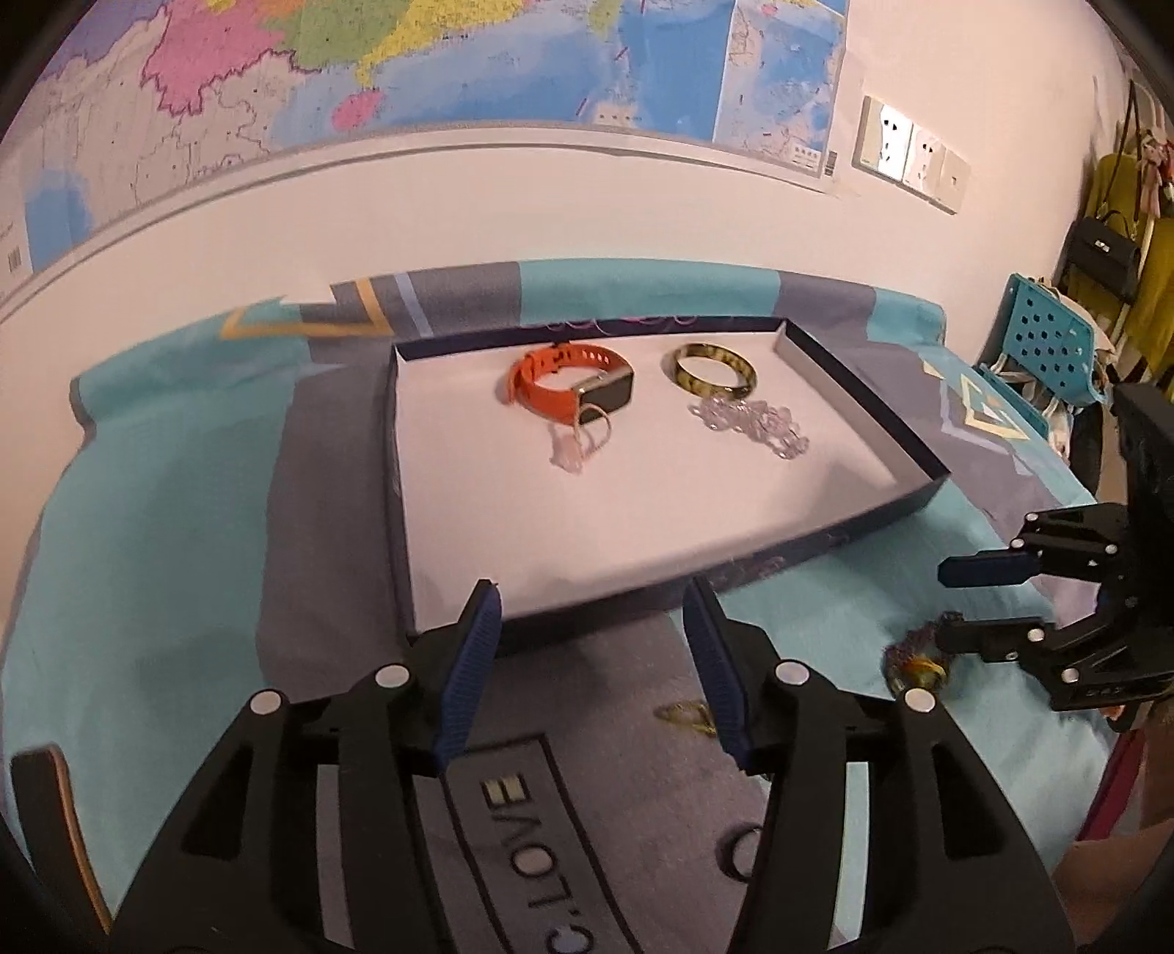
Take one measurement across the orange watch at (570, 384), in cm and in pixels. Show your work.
Real size ~ 7.1 cm
Endpoints: (506, 384), (632, 384)
Size in the image = 632 - 506 = 126 px
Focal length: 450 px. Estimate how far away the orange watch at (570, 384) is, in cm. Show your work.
Depth = focal length * real size / size in the image = 450 * 7.1 / 126 = 25.4 cm
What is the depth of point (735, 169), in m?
0.316
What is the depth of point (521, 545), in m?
0.188
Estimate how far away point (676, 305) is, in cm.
37.0
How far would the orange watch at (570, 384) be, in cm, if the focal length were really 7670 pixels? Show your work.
Depth = focal length * real size / size in the image = 7670 * 7.1 / 126 = 432.2 cm
